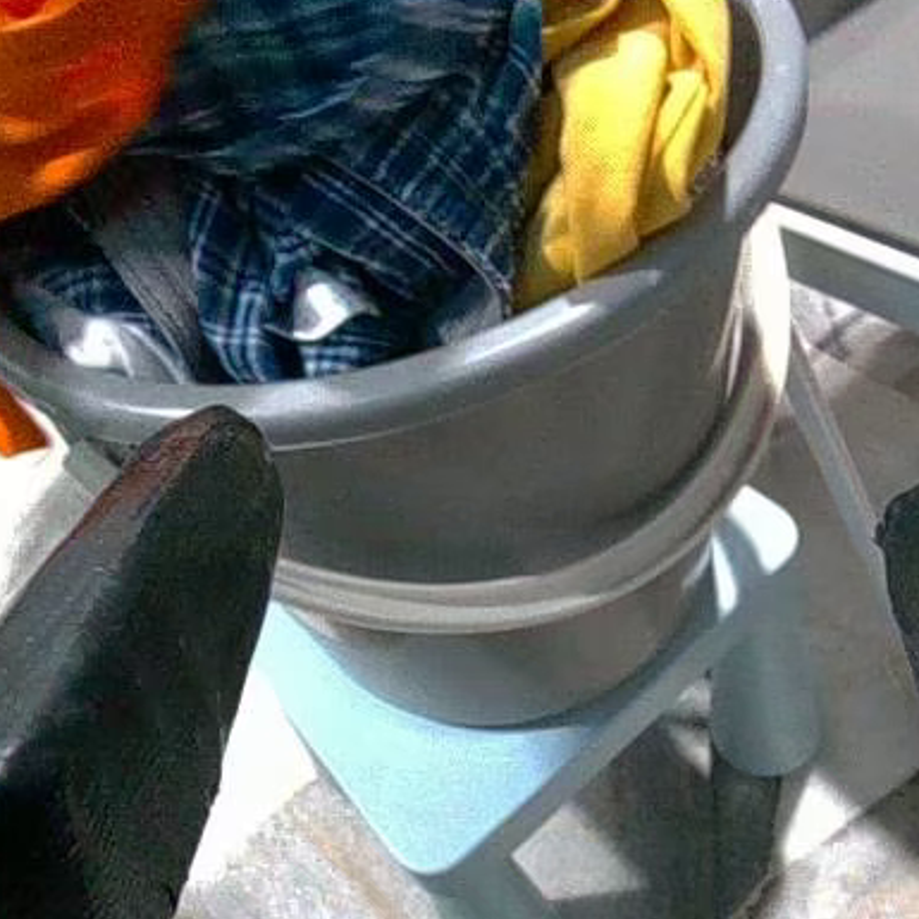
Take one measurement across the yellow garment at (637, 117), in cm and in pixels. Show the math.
Physical size ~ 5.1 cm
Edge pixels: (540, 115), (724, 120)
Size in pixels = sqrt((724 - 540)**2 + (120 - 115)**2) = 184 px
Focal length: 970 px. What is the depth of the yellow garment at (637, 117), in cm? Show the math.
Distance from the camera = focal length * physical size / size in pixels = 970 * 5.1 / 184 = 26.9 cm
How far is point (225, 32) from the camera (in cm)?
24.3
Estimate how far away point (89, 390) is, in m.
0.273
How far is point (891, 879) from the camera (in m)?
0.726
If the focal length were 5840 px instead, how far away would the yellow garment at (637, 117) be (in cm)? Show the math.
Distance from the camera = focal length * physical size / size in pixels = 5840 * 5.1 / 184 = 161.9 cm
